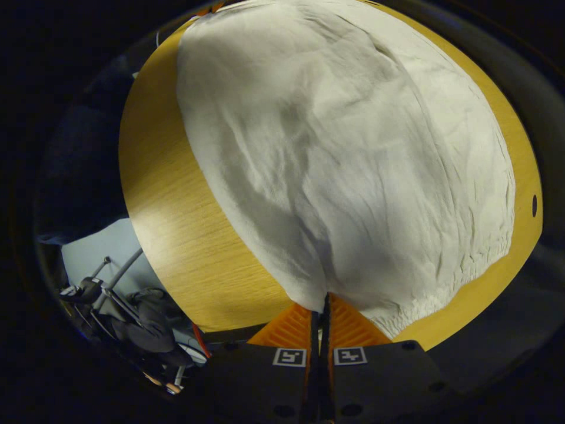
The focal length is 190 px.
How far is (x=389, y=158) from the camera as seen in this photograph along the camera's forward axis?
0.379ft

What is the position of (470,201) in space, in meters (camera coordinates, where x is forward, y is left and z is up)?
(0.115, -0.181, 0.014)

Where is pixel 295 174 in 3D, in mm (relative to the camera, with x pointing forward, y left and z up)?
(118, -8, 28)

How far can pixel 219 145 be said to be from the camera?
0.117m

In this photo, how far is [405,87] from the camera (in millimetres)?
106

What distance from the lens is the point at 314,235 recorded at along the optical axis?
124 mm

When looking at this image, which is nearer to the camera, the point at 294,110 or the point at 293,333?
the point at 293,333

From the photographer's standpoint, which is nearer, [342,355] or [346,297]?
[342,355]

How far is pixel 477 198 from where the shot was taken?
0.373 ft

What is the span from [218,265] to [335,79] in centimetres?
18.7

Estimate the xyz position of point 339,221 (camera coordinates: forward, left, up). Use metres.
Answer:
(0.122, -0.038, -0.007)

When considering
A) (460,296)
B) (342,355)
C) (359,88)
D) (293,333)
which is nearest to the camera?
(342,355)

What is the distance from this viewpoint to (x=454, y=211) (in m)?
0.116

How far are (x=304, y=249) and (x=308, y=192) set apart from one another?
43 millimetres

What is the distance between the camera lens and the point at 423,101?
10.7 centimetres

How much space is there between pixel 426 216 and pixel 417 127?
0.283ft

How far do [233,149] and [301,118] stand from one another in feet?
0.168

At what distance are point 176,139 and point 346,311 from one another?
0.623 feet

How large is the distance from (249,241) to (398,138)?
0.139 m

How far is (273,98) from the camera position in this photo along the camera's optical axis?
0.113m

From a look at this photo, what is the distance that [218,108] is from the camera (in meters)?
0.114

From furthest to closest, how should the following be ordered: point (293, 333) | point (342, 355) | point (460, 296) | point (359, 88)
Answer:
point (460, 296) → point (359, 88) → point (293, 333) → point (342, 355)

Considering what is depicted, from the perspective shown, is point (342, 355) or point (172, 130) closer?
point (342, 355)
